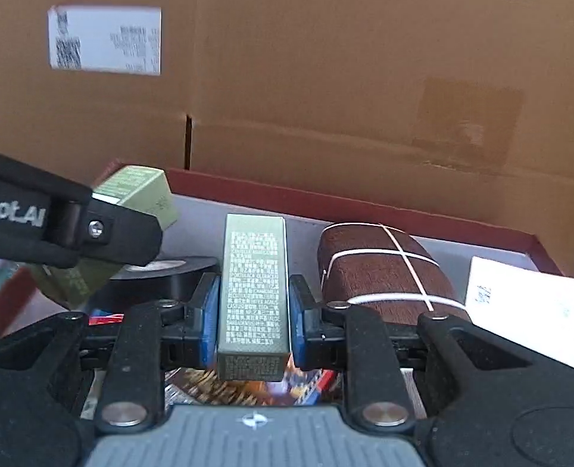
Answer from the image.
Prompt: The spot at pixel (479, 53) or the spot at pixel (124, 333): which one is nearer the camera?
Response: the spot at pixel (124, 333)

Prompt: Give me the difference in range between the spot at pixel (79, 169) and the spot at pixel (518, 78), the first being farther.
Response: 5.5 cm

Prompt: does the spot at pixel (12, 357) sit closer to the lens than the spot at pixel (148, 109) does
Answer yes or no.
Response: yes

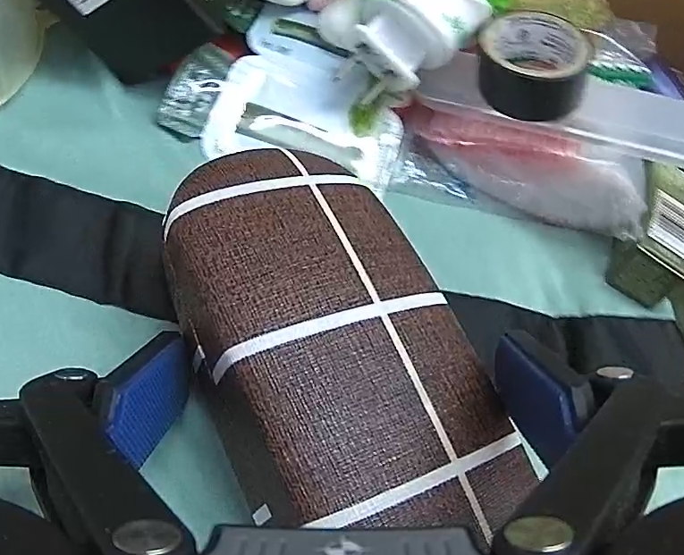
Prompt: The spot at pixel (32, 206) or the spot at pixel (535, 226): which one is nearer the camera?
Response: the spot at pixel (32, 206)

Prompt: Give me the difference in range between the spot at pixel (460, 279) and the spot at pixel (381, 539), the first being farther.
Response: 14.7 cm

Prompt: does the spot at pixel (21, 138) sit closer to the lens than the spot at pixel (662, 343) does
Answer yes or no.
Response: yes

